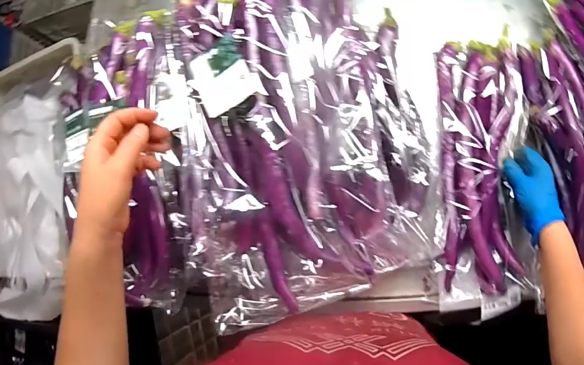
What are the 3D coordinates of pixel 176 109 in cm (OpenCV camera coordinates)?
(-14.4, -8.8, 46.5)

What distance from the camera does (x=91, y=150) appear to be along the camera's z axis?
316 mm

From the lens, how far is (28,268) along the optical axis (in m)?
0.671

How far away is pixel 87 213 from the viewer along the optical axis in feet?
0.994

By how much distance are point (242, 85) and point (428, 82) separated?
0.282m

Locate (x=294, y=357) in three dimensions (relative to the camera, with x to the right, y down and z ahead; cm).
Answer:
(0.1, 13.4, 27.9)

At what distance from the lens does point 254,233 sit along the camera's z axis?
0.436m

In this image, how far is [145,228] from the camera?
0.445 meters

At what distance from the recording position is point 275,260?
41.6 centimetres

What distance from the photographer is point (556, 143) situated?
1.455ft

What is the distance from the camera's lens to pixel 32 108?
0.725 m

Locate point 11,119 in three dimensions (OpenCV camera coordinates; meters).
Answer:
(-0.663, -0.131, 0.737)

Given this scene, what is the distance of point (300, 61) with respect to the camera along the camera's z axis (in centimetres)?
41.1
